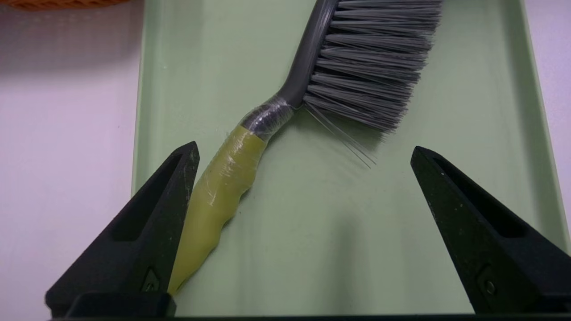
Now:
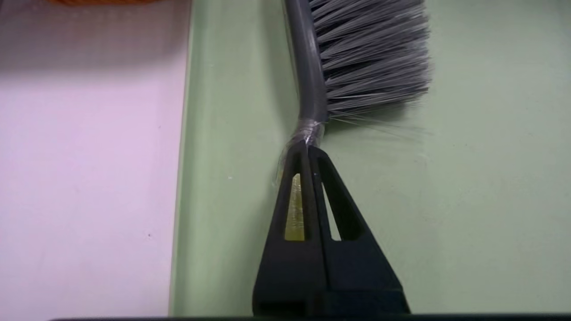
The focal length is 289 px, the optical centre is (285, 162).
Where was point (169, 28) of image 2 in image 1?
[125, 31]
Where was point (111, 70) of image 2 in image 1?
[72, 73]
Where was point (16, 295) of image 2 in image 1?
out of view
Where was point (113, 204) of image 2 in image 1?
[77, 198]
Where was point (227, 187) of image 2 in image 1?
hidden
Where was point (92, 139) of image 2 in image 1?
[57, 139]
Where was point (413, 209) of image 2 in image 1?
[346, 198]
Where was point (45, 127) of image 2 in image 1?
[12, 129]
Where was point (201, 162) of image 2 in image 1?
[155, 159]
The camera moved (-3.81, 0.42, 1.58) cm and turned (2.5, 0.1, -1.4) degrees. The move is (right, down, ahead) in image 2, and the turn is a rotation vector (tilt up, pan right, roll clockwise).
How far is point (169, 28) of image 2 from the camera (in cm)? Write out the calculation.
Same point in image 1: (125, 31)
Lens distortion: small
With the camera's turn undone = (125, 31) rotated by (-2.5, -0.1, 1.4) degrees = (130, 42)
Disparity in x = 130 − 169 = -39 px
Pixels from centre = 130 − 285 = -155 px
Depth = (focal length × move right − pixels from centre × move ahead) / disparity = (289 × (-3.81) − (-155) × 1.58) / (-39) = (-1101.09 − (-244.9)) / (-39) = -856.19 / (-39) = 22.0 cm
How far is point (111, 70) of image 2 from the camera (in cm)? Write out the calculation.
Same point in image 1: (72, 73)
Lens distortion: small
With the camera's turn undone = (72, 73) rotated by (-2.5, -0.1, 1.4) degrees = (76, 81)
Disparity in x = 76 − 111 = -35 px
Pixels from centre = 76 − 285 = -209 px
Depth = (focal length × move right − pixels from centre × move ahead) / disparity = (289 × (-3.81) − (-209) × 1.58) / (-35) = (-1101.09 − (-330.22)) / (-35) = -770.87 / (-35) = 22.0 cm
